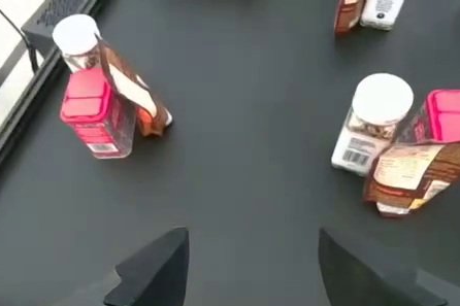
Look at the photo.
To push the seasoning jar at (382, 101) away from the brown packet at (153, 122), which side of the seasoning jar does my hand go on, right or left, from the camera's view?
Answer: left
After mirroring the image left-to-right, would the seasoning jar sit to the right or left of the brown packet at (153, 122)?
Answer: left
